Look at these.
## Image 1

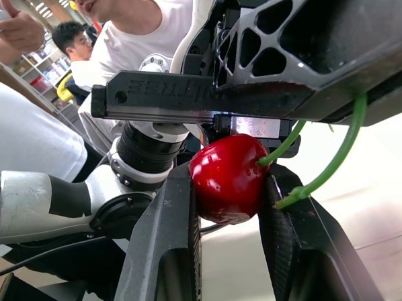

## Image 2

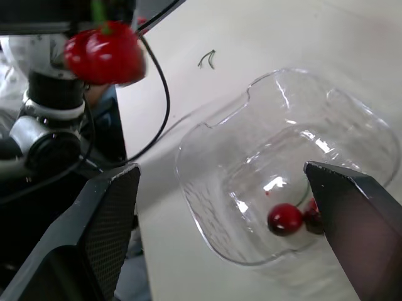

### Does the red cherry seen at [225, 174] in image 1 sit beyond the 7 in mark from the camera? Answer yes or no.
No.

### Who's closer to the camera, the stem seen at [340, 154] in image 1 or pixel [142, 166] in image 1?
The stem seen at [340, 154] in image 1, it seems.

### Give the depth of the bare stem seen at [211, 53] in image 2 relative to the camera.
Approximately 17.2 in.

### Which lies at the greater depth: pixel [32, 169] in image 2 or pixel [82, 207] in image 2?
My answer is pixel [32, 169] in image 2.

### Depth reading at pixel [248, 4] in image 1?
Estimated at 3.9 in.

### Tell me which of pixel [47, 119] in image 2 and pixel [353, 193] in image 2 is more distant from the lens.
I'd go with pixel [47, 119] in image 2.

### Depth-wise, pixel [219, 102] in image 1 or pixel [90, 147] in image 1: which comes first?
The closer one is pixel [219, 102] in image 1.

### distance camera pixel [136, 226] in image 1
The depth is 2.6 in.

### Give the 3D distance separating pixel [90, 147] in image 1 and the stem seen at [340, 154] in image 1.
Best guess: 33.2 in.

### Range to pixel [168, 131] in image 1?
It's about 9.6 in away.

